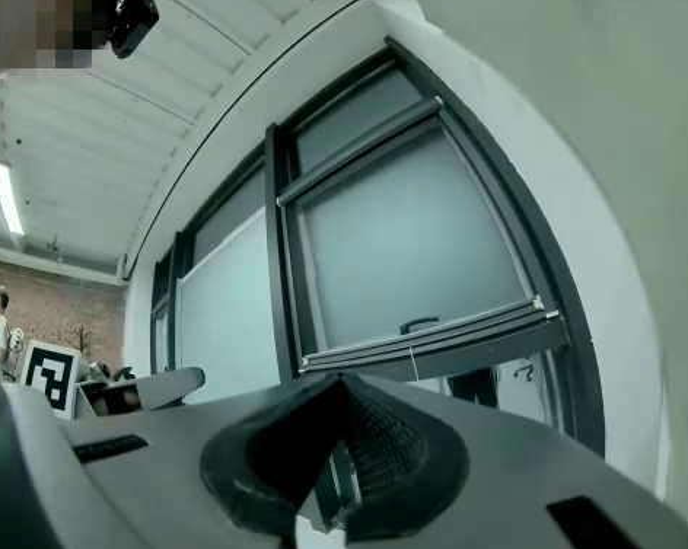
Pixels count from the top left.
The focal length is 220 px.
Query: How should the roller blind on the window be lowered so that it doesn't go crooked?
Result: Pull it down slowly and evenly from the middle of its bottom edge.
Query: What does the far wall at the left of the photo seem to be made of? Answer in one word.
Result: Brick
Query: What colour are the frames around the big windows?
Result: The window frames are dark grey, almost black.
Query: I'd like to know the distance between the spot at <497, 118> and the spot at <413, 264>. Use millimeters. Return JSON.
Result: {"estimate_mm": 494}
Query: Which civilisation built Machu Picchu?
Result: The Inca
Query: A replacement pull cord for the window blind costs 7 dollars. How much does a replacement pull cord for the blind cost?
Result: 7 dollars
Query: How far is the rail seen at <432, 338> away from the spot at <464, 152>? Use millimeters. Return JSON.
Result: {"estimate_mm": 604}
